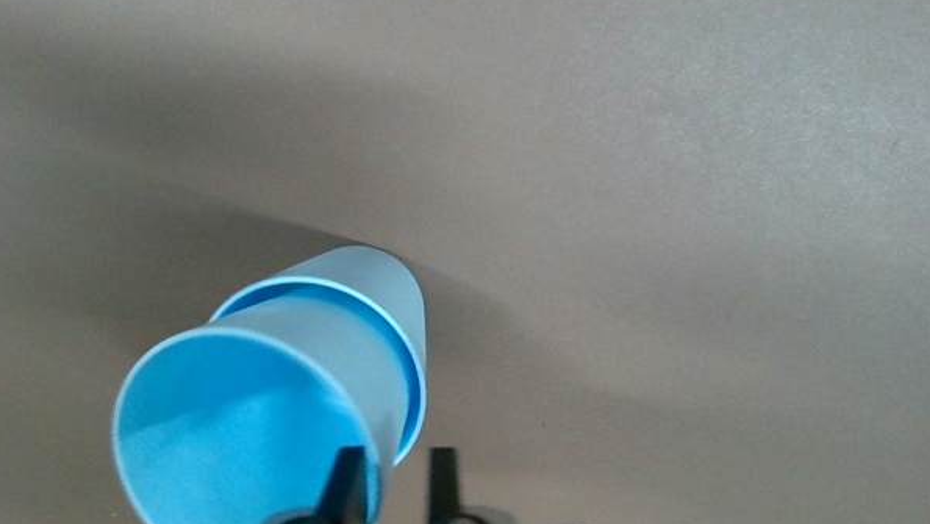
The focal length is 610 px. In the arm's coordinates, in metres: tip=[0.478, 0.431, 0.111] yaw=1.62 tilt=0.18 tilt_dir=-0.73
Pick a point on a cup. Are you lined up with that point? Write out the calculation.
Cup: at (238, 410)
Where the gripper would land: (409, 441)
Gap right in the picture ≈ -0.059 m
Gap up in the picture ≈ 0.001 m
Picture right, in the arm's axes = (cos(yaw), sin(yaw)) = (cos(1.62), sin(1.62)) = (-0.049, 0.999)
Picture up, in the arm's axes = (-sin(yaw), cos(yaw)) = (-0.999, -0.049)
Move = gap right × picture right + gap up × picture up = -0.059 × (-0.049, 0.999) + 0.001 × (-0.999, -0.049) = (0.002, -0.059) m
Goal = tip + move = (0.478, 0.431) + (0.002, -0.059) = (0.480, 0.372) m
Distance to move = √(0.002² + (-0.059)²) = 0.059 m
Lined up (within 0.02 m)? 0.059 ≥ 0.02, so no
